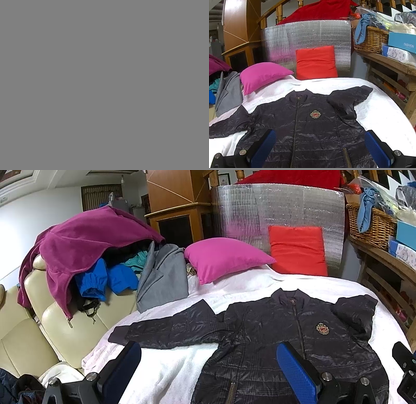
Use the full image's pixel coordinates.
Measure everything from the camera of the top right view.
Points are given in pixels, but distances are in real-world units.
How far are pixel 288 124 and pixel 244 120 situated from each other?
0.727ft

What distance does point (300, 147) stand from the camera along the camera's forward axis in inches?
12.19

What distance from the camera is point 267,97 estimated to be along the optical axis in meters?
0.757

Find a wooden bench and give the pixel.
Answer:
(409, 70)

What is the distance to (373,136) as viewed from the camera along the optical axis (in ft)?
0.274

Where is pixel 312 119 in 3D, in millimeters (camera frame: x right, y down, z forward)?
(-3, 158, 450)

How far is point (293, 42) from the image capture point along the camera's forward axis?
3.720 ft

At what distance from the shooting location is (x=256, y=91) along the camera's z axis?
77.0cm

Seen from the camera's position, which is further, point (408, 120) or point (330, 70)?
point (330, 70)

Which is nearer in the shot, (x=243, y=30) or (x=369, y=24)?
(x=369, y=24)

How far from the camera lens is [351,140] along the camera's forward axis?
319 mm

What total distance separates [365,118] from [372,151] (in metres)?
0.423

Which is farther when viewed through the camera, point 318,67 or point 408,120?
point 318,67

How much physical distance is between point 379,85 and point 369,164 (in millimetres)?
1028

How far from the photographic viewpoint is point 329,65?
3.449 ft

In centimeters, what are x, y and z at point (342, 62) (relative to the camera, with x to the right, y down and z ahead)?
(35.3, -25.8, 120.0)

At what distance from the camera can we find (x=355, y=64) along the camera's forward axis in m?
1.224

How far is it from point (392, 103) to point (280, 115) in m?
0.689
